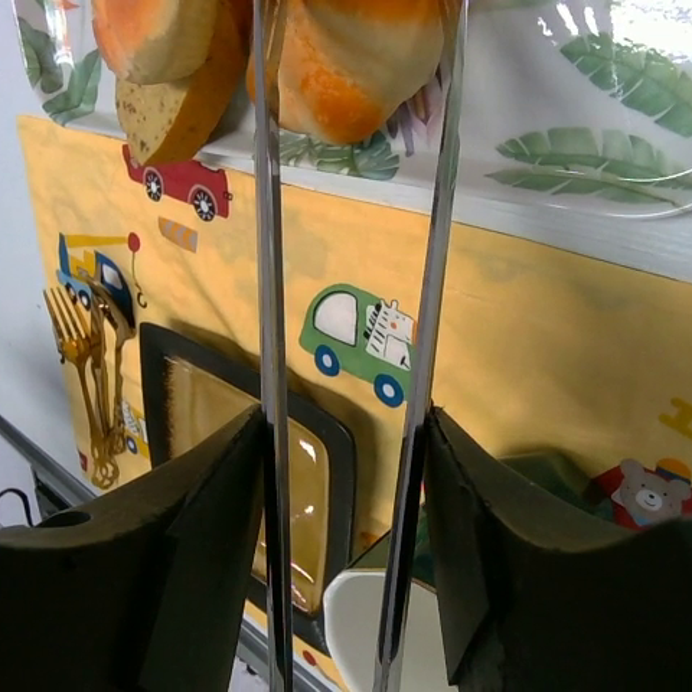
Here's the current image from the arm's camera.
Quick one: lateral offset from the jaws to the plate near (609, 107)? Give it in inches. No need to be exact. Answer in JSON. Positive means right.
=> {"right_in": 3}
Project the fingertip-to-plate near (609, 107) vector onto the approach axis: how long is it? Give it in inches. No need to be exact. Answer in JSON.
=> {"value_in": 4}
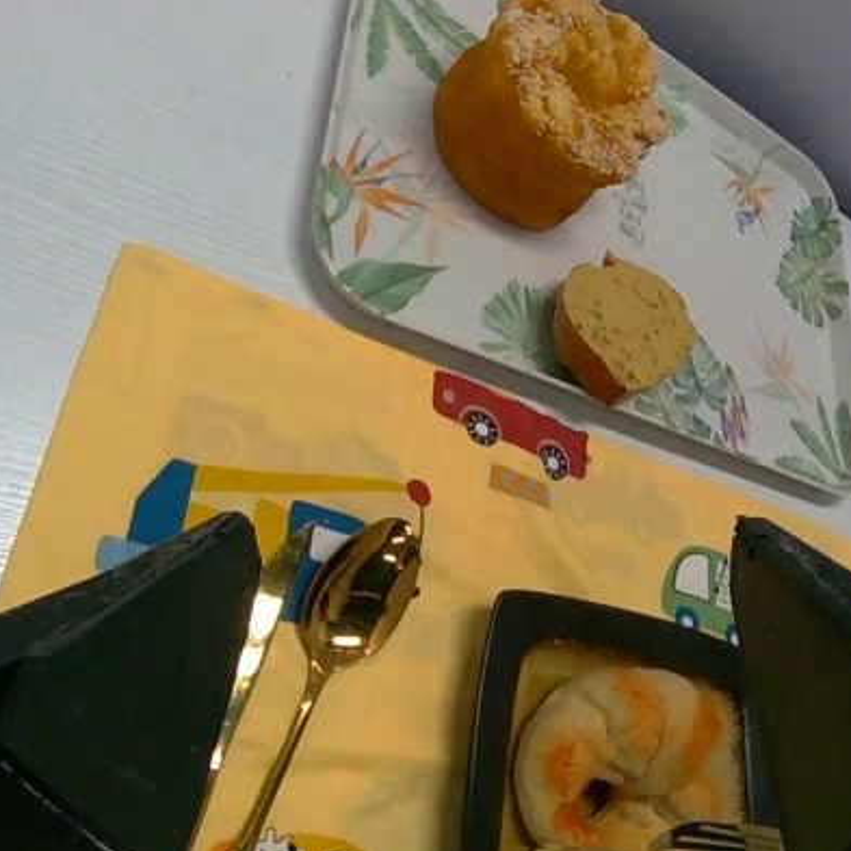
Project the fingertip-to-frilly orange cake near (548, 115) vector onto the approach axis: how long is it? Give it in inches. No need to be exact. Answer in JSON.
=> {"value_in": 12}
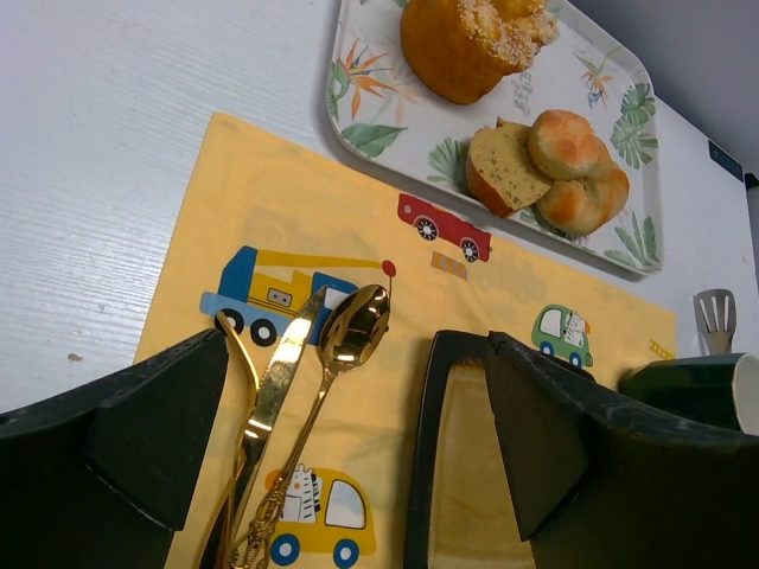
Project the fingertip-to-dark green mug near (713, 390) vector onto the approach axis: how long is it? Give it in inches. No need to be exact. Answer in JSON.
=> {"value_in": 4}
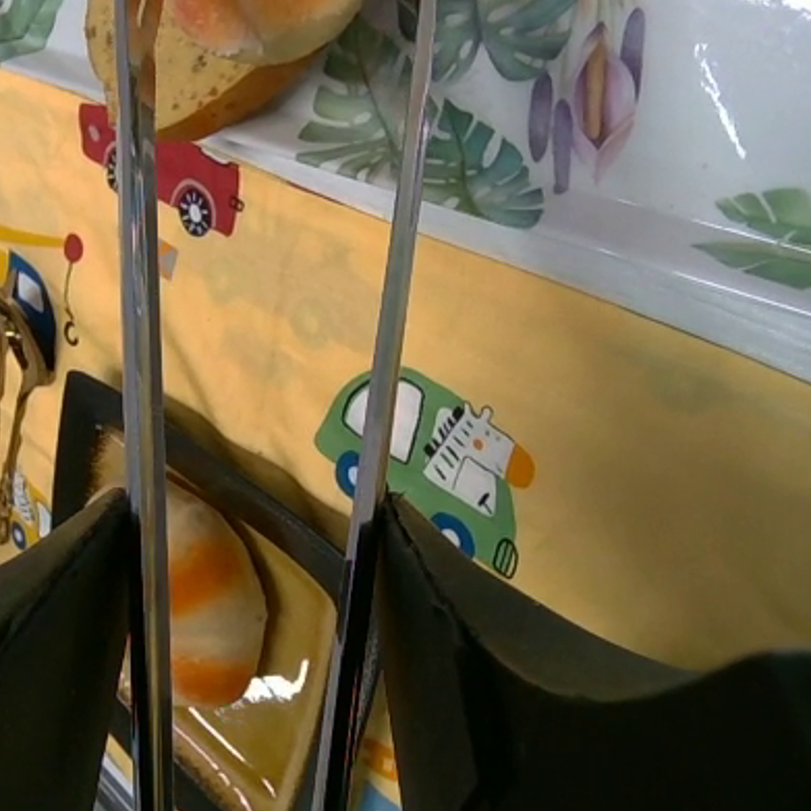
Project the fingertip-to-plate near (693, 98) vector onto the approach axis: how long is it? Give it in inches. No need to be exact. Answer in JSON.
=> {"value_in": 4}
